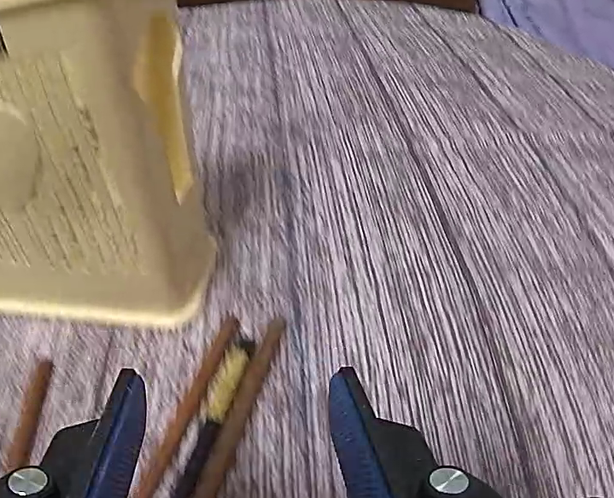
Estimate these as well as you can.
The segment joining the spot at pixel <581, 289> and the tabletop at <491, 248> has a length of 5.2 centimetres.
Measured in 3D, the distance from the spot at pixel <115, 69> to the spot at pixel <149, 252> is 7.9 centimetres.
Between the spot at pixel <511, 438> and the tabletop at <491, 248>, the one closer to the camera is the spot at pixel <511, 438>.
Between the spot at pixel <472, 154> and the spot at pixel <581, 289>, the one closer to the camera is the spot at pixel <581, 289>.
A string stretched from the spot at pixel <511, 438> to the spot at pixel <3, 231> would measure 22.5 centimetres.
